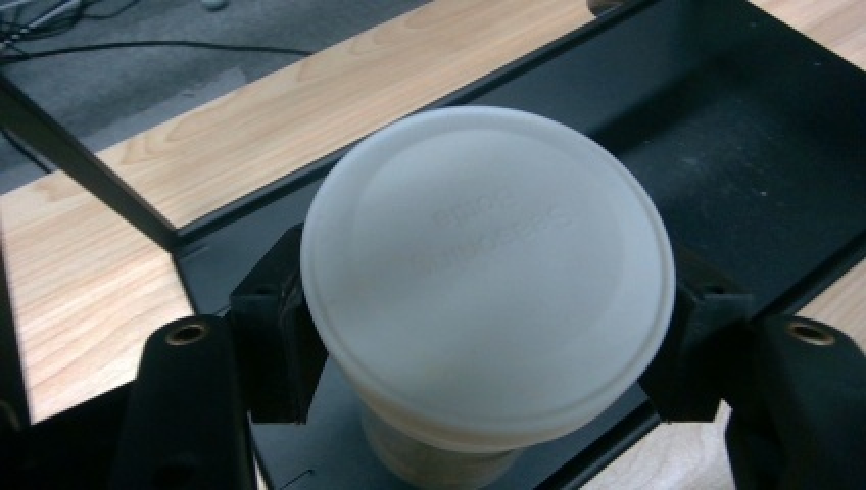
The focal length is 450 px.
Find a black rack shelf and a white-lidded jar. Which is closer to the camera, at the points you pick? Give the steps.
Black rack shelf: at (736, 162), depth ≈ 26.7 cm
White-lidded jar: at (489, 276), depth ≈ 7.6 cm
Comparison: 7.6 < 26.7
Closer: white-lidded jar
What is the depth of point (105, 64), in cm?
161.2
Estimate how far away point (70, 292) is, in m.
0.27
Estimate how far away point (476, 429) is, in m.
0.07
